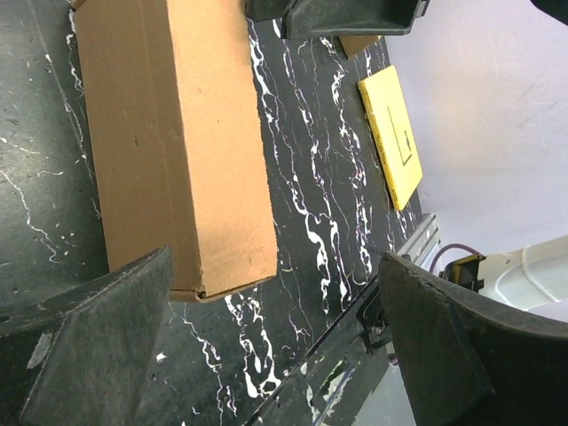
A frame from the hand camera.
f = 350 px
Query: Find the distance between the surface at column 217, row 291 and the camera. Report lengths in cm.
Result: 16.4 centimetres
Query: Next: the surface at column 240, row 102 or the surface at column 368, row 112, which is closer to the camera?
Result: the surface at column 240, row 102
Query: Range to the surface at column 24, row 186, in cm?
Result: 18.6 centimetres
